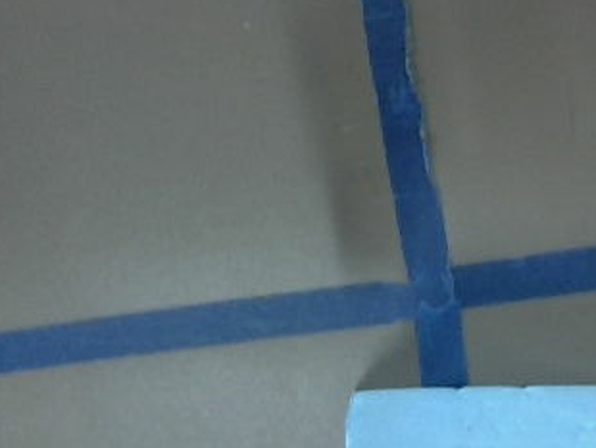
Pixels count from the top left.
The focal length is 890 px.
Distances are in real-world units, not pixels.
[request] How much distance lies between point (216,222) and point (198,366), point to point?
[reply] approximately 0.034m
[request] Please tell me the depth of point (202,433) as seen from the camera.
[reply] approximately 0.213m
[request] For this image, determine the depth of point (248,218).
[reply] approximately 0.197m
